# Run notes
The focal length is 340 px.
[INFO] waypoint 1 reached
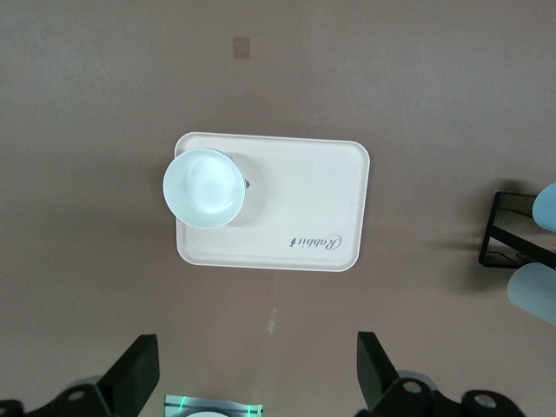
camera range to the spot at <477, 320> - 61.4 cm
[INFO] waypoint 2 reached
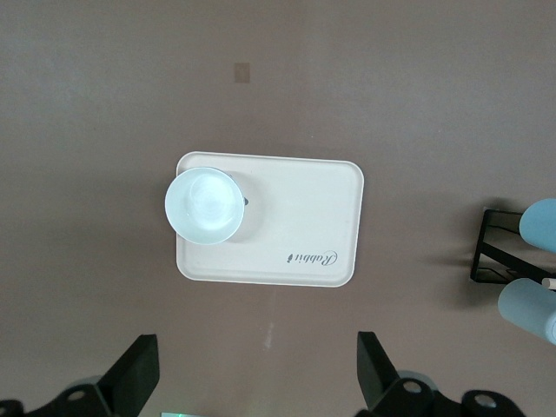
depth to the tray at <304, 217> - 57.1 cm
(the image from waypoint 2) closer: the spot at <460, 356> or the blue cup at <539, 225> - The blue cup at <539, 225>
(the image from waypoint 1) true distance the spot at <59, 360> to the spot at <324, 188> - 58.5 cm
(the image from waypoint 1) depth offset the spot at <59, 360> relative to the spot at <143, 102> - 11.5 cm
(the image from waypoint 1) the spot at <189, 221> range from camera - 50.1 cm
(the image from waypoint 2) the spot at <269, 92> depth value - 53.0 cm
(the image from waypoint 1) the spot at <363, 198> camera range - 55.2 cm
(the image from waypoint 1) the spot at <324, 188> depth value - 54.7 cm
